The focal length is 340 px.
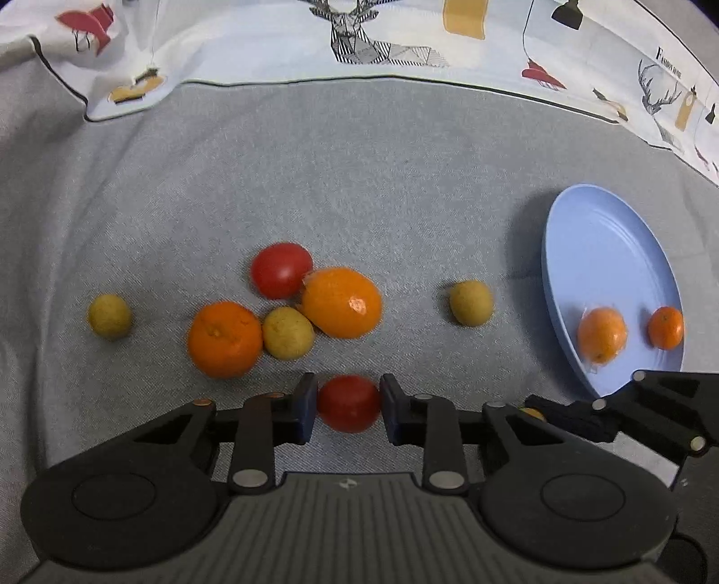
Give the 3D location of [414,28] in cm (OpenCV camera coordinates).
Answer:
(7.6, -32.8, 29.5)

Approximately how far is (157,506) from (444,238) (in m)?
0.212

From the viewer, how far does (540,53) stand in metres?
0.324

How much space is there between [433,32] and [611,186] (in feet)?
0.904

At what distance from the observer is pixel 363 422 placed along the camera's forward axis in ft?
0.462

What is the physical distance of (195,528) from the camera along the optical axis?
4.3 centimetres

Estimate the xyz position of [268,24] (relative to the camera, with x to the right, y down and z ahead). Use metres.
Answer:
(-0.091, -0.305, 0.264)

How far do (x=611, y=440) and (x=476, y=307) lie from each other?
110 mm

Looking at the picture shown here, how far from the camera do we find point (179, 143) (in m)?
0.204

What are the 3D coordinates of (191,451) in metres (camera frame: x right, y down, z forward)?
(-0.037, 0.035, 0.066)

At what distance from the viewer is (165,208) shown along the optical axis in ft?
0.622

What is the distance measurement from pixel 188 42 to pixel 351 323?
351 mm

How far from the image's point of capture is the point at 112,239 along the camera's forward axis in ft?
0.579

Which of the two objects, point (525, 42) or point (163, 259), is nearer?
point (163, 259)

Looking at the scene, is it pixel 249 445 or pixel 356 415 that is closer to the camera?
pixel 249 445

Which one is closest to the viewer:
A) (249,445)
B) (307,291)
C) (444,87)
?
(249,445)

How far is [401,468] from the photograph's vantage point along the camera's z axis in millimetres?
166

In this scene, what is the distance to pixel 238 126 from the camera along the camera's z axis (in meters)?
0.219

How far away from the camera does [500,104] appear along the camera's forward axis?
0.274m

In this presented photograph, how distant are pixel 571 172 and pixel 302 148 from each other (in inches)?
10.12

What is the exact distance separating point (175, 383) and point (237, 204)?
4.60 inches

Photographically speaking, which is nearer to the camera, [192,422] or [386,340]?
[192,422]

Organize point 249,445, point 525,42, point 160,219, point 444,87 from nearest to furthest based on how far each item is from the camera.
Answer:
point 249,445 → point 160,219 → point 444,87 → point 525,42
